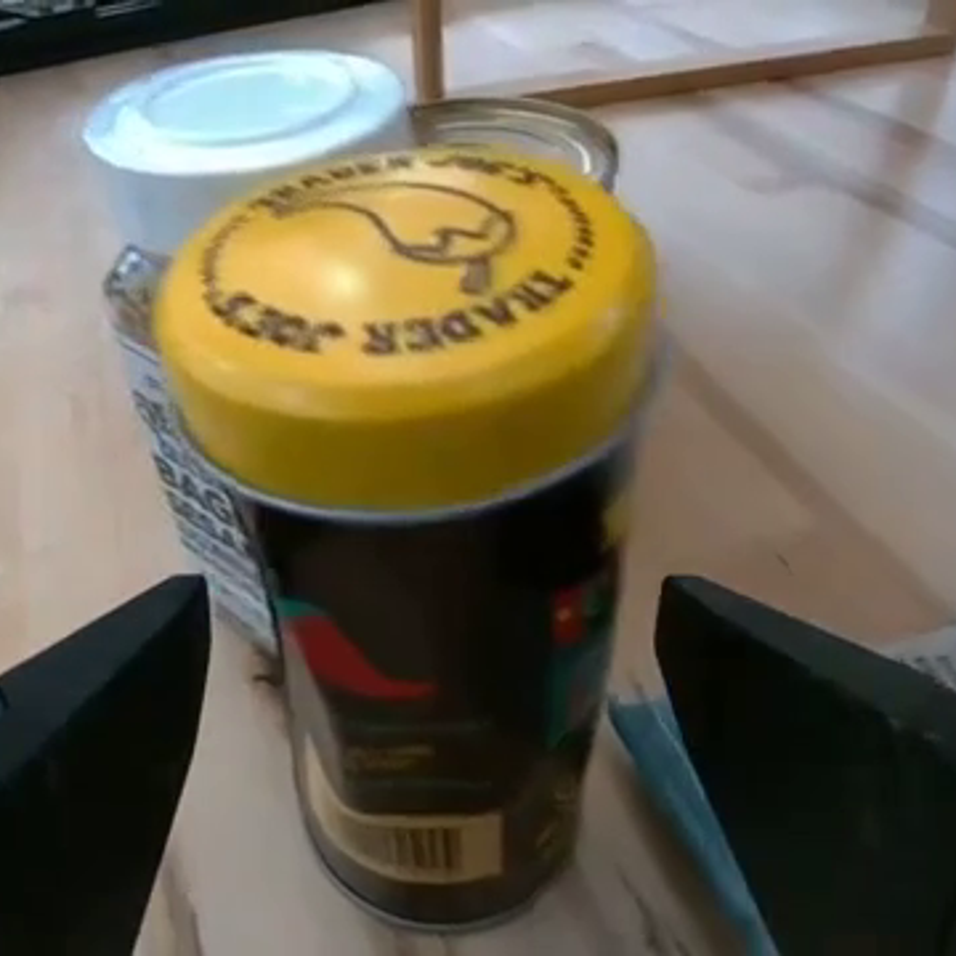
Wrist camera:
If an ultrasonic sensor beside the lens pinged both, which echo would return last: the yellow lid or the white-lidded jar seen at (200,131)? the white-lidded jar
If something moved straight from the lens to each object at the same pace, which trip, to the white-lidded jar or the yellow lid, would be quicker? the yellow lid
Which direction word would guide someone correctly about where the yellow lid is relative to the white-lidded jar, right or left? right
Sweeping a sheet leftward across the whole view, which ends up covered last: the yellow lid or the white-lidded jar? the white-lidded jar
